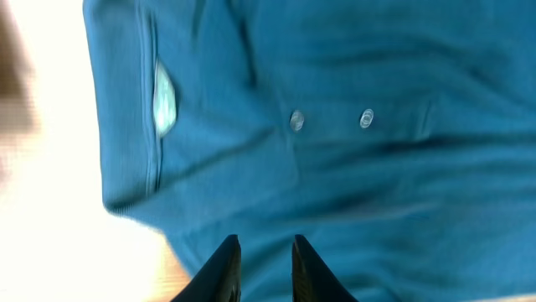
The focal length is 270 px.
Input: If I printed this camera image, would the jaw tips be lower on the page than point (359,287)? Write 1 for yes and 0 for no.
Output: 0
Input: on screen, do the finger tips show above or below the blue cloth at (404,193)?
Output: below
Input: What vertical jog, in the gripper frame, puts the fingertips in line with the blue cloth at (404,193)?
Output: down: 8.0 centimetres
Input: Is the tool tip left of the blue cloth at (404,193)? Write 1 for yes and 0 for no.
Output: 1
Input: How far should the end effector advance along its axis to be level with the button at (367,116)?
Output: 14.6 centimetres
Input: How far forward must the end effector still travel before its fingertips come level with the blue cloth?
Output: 14.7 centimetres
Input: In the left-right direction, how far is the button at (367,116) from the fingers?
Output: right: 8.3 centimetres
